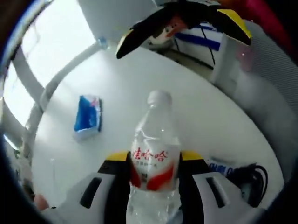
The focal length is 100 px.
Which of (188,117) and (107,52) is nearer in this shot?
(188,117)

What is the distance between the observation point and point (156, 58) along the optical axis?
14.79 inches

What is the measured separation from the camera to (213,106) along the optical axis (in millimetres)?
178

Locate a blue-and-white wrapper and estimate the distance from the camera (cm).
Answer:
(221, 165), 9.9 cm

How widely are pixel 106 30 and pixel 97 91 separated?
1.905m

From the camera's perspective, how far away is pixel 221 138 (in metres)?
0.136

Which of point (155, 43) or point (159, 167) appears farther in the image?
point (155, 43)

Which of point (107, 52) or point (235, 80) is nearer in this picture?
point (235, 80)

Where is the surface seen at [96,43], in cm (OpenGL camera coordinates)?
(-115.0, 132.4, -141.7)

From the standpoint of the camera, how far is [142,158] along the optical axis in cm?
8.1

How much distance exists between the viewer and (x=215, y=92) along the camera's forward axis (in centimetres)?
19.7

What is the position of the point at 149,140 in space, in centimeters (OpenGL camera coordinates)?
(-0.3, -2.8, -8.7)

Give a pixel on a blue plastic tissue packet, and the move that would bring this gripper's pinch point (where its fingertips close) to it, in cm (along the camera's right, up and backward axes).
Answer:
(87,116), offset (-18.0, 3.0, -10.7)

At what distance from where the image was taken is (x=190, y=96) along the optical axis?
8.18 inches

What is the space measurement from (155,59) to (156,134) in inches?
14.05

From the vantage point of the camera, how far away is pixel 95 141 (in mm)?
196

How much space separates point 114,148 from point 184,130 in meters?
0.139

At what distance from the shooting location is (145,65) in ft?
1.166

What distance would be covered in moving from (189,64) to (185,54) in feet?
0.961
